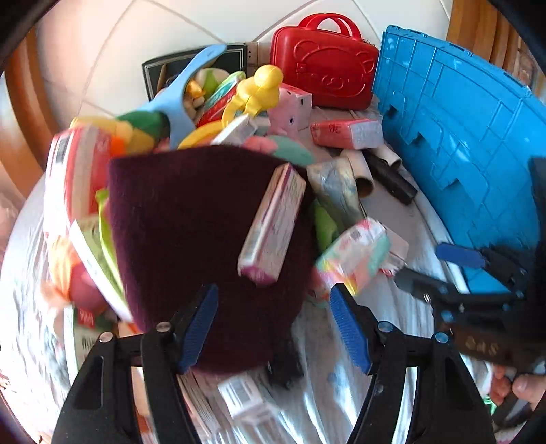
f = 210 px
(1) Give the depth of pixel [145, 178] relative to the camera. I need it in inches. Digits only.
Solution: 4.6
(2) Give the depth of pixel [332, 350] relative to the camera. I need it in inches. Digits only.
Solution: 7.5
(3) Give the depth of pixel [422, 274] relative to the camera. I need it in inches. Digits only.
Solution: 4.7
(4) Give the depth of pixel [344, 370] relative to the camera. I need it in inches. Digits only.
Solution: 7.0
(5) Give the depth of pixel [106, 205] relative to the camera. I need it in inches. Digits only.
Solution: 4.7
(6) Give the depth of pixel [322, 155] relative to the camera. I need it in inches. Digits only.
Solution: 14.4
